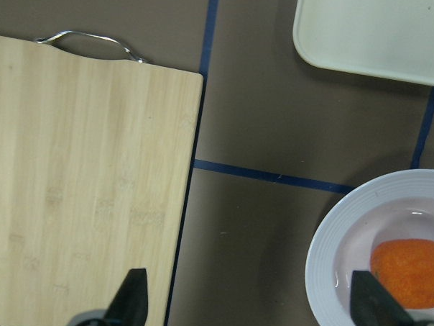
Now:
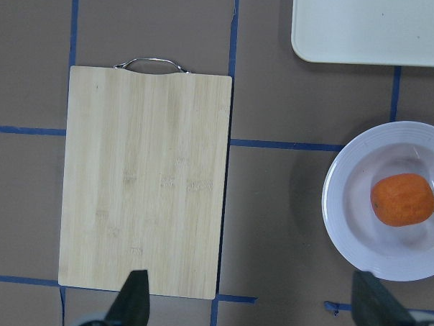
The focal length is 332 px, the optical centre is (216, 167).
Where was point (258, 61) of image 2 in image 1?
[243, 55]
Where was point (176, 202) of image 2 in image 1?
[114, 236]
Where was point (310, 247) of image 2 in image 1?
[283, 307]
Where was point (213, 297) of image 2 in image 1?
out of view
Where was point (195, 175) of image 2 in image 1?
[141, 203]
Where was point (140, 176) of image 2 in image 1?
[68, 197]
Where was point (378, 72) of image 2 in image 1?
[410, 91]
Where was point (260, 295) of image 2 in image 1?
out of view
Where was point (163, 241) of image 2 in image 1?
[95, 282]
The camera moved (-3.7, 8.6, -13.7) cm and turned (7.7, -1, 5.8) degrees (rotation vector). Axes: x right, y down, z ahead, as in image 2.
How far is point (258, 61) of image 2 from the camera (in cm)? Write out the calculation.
Same point in image 1: (243, 55)
Lens distortion: small
Corrected for the turn = (243, 55) rotated by (-7.7, 1, -5.8) degrees = (239, 100)
Disparity in y = 100 - 61 = 39 px
Pixels from centre = 100 - 167 = -67 px
Depth = (focal length * move down - pixels from centre * move ahead) / disparity = (332 * 8.6 - (-67) * (-13.7)) / 39 = (2855.2 - 917.9) / 39 = 1937.3 / 39 = 49.7 cm
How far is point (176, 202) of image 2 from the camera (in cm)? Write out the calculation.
Same point in image 1: (114, 236)
Lens distortion: small
Corrected for the turn = (114, 236) rotated by (-7.7, 1, -5.8) degrees = (126, 294)
Disparity in y = 294 - 202 = 92 px
Pixels from centre = 294 - 167 = 127 px
Depth = (focal length * move down - pixels from centre * move ahead) / disparity = (332 * 8.6 - 127 * (-13.7)) / 92 = (2855.2 - (-1739.9)) / 92 = 4595.1 / 92 = 49.9 cm
